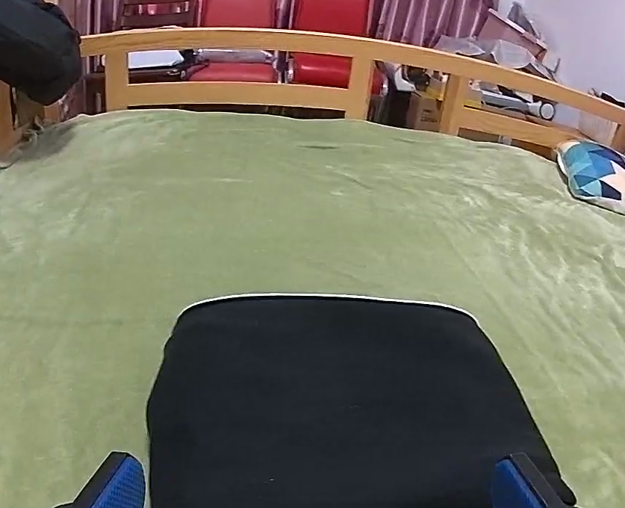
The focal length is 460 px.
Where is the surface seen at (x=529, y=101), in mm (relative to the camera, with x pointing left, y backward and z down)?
(-1106, -2128, -837)

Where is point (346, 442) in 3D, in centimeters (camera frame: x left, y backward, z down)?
(-2.4, -30.6, 13.3)

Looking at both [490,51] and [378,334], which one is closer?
[378,334]

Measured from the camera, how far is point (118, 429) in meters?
0.358

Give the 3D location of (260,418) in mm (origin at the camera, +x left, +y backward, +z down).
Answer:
(38, -317, 118)

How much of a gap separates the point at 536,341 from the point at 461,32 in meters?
2.402

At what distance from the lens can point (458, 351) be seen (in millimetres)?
402

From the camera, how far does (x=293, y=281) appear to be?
23.06 inches

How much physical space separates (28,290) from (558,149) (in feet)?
4.576

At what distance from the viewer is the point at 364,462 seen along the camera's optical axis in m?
0.292

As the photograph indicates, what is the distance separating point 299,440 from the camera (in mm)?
304

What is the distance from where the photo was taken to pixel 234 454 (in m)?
0.289

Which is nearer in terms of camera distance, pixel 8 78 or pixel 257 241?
pixel 257 241

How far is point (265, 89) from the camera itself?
1177mm

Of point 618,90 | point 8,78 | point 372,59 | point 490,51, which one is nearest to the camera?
point 8,78

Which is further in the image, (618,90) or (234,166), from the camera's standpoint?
(618,90)

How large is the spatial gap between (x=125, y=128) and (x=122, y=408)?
0.871 meters

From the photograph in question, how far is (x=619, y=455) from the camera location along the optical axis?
376 mm

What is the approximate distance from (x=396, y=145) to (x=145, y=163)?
591 millimetres

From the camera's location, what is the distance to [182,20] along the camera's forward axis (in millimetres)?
2080

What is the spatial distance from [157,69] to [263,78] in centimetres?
45.9

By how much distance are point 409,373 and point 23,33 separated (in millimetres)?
915

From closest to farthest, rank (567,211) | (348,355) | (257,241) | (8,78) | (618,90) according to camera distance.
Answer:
(348,355) → (257,241) → (8,78) → (567,211) → (618,90)
